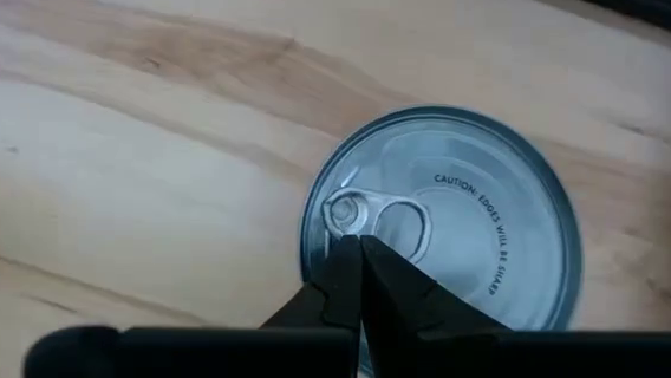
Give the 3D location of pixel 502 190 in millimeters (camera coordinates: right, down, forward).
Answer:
(64, 1, 150)

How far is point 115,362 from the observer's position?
35mm

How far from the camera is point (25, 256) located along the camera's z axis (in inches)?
5.08

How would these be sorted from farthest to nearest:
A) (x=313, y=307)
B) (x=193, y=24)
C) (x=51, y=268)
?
(x=193, y=24), (x=51, y=268), (x=313, y=307)

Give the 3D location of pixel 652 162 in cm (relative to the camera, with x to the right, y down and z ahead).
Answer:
(13.5, -1.1, 16.7)

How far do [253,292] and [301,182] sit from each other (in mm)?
44

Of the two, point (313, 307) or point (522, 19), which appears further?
point (522, 19)

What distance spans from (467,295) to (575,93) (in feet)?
0.329

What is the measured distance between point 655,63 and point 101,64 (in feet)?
0.774

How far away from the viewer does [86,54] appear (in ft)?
0.469

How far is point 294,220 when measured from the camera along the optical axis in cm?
14.3

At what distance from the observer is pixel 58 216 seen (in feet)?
0.434

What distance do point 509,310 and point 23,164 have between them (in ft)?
0.609

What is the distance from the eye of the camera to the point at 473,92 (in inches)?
6.36

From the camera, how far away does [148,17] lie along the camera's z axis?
0.148m

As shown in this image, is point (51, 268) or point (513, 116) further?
point (513, 116)

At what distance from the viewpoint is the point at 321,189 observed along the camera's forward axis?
0.479ft

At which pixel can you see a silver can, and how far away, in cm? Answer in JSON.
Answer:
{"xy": [453, 217], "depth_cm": 14.8}
